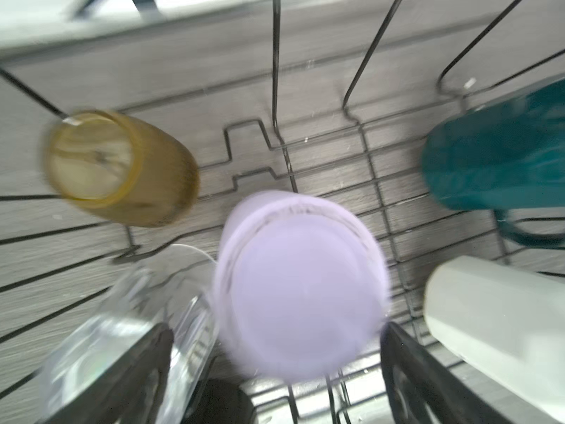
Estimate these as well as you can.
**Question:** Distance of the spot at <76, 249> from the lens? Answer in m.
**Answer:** I'd say 0.215 m.

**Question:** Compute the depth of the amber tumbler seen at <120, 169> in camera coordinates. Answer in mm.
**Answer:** Somewhere near 123 mm.

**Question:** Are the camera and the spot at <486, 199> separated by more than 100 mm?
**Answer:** Yes.

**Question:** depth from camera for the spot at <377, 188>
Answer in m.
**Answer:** I'd say 0.248 m.

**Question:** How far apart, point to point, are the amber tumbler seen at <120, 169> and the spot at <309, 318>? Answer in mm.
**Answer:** My estimate is 118 mm.

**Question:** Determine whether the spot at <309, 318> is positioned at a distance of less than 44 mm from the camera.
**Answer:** No.

